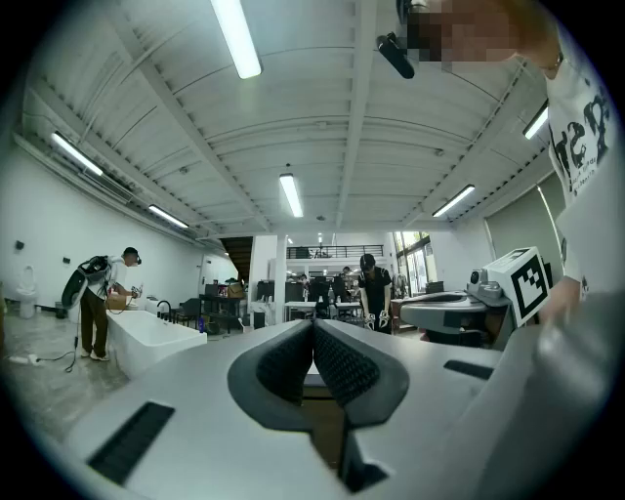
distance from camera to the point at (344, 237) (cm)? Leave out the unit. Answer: 824.2
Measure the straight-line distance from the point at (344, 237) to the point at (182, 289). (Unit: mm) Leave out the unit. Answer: 8031
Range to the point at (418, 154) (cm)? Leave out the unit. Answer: 184.7
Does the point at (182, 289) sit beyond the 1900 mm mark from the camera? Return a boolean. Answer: true
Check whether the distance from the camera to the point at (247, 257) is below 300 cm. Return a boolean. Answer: false
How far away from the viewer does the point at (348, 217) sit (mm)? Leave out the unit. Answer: 4102
